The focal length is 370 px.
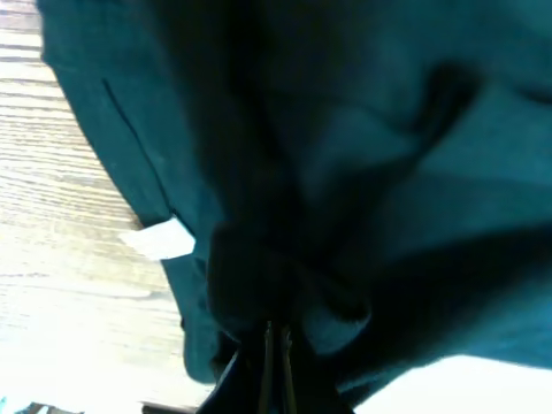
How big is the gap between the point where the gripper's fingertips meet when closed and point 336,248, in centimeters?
9.5

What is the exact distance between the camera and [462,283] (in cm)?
18.4

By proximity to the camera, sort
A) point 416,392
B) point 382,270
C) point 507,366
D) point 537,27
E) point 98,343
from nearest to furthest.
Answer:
1. point 537,27
2. point 382,270
3. point 507,366
4. point 416,392
5. point 98,343

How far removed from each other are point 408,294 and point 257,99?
0.126m

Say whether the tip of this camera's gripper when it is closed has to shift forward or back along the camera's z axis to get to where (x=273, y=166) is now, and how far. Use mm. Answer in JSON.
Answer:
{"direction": "forward", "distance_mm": 69}

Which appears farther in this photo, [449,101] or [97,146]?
[97,146]

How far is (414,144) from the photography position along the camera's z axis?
0.149 m

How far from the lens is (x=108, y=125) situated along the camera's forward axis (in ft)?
0.559

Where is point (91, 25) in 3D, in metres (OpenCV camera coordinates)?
(-0.070, -0.069, 0.142)

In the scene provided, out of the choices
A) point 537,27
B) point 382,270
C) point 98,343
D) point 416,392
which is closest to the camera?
point 537,27

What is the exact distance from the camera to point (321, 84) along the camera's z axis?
14.0 cm

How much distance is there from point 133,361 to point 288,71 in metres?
0.292

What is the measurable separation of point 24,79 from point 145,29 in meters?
0.067

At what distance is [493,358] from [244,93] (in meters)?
0.209

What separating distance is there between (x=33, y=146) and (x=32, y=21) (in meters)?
0.065

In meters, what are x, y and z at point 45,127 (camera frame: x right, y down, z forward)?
(-0.110, -0.038, 0.178)

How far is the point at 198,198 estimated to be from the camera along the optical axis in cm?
18.1

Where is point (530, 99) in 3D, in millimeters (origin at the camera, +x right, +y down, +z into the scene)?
(91, -39, 132)

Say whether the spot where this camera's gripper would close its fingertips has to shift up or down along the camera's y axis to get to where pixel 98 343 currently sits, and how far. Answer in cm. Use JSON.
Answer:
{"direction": "down", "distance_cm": 8.1}

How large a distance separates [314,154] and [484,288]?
0.354ft

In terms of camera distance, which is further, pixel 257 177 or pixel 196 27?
pixel 257 177

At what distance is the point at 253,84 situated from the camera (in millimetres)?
147

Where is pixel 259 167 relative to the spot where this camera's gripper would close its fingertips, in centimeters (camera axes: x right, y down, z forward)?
(-0.7, -5.1, 6.9)

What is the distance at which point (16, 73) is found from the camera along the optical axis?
16.1 centimetres

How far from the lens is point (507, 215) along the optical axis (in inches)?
6.39

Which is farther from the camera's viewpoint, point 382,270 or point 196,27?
point 382,270

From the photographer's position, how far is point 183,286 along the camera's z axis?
0.772 ft
